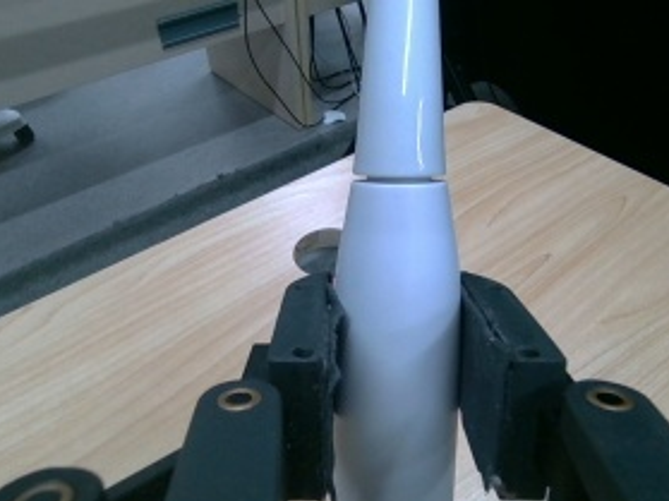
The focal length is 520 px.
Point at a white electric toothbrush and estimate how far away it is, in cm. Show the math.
Pixel: (399, 269)
Edges: (336, 286), (458, 288)
Apparent size = sqrt((458 - 336)^2 + (288 - 286)^2) = 122 px
Real size ≈ 2.2 cm
Depth = focal length * real size / apparent size = 520 * 2.2 / 122 = 9.4 cm
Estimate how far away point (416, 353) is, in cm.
9.1
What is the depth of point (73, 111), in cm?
175.3
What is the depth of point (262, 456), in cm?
6.0
